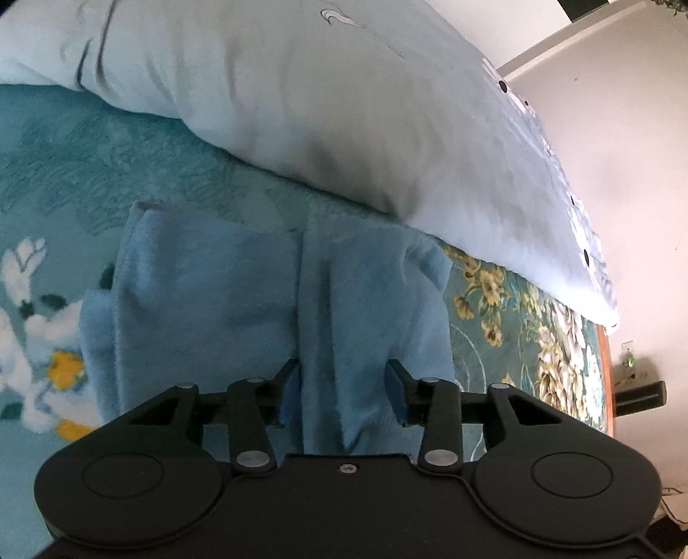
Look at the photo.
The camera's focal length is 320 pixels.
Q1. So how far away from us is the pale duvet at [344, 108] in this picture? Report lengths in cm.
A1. 20.3 cm

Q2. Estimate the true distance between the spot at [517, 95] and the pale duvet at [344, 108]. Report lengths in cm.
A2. 125.3 cm

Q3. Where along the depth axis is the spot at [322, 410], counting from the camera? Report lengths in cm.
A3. 13.2 cm

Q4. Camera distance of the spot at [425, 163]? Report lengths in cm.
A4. 24.7 cm

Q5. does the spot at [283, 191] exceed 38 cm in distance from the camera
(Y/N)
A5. N

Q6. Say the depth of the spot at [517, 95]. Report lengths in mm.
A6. 1014 mm

